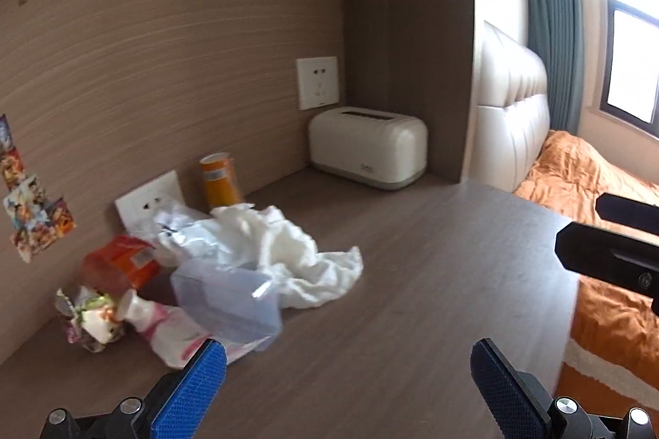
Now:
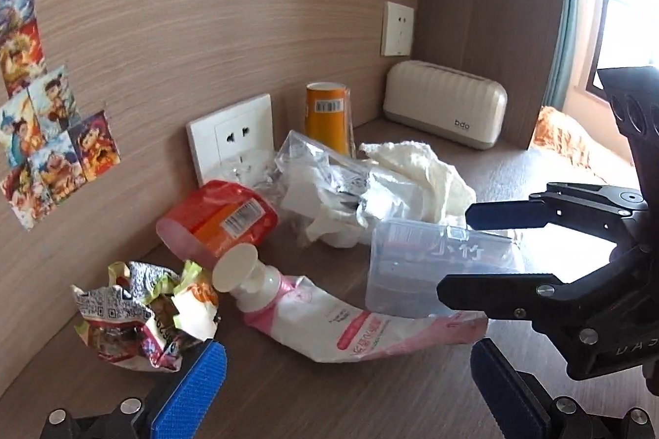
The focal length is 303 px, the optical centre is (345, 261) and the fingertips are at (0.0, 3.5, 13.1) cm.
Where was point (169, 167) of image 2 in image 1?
[109, 228]
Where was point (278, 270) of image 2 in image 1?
[155, 303]
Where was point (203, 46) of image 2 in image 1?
[117, 147]
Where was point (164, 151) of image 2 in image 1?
[104, 219]
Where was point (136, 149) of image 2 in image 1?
[85, 218]
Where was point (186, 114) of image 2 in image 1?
[114, 193]
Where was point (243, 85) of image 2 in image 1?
[152, 167]
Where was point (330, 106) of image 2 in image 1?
[214, 175]
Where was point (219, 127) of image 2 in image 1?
[137, 200]
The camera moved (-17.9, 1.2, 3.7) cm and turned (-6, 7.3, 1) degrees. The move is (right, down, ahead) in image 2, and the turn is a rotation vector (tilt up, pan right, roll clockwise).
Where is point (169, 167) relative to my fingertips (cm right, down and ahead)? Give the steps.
Same point in image 1: (109, 228)
Lens distortion: too large to triangulate
Estimated depth: about 19.4 cm
Right of the camera: about -13.3 cm
Down from the camera: about -7.2 cm
From the fingertips = (right, down, depth) - fingertips = (-13.3, -7.2, 19.4) - (0.0, 3.5, 13.1) = (-13.3, -10.7, 6.3) cm
If I closed now, would that point be between the fingertips? no
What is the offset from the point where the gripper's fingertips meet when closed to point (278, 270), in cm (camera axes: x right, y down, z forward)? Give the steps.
Same point in image 1: (155, 303)
Lens distortion: too large to triangulate
Estimated depth: about 17.1 cm
Right of the camera = (x - centre x) * depth / focal length = (278 - 345) * 17.1 / 303 = -3.8 cm
Down from the camera = (y - centre y) * depth / focal length = (270 - 261) * 17.1 / 303 = 0.5 cm
From the fingertips = (right, down, depth) - fingertips = (-3.8, 0.5, 17.1) - (0.0, 3.5, 13.1) = (-3.8, -3.0, 4.0) cm
If I closed now, would that point be between the fingertips? no
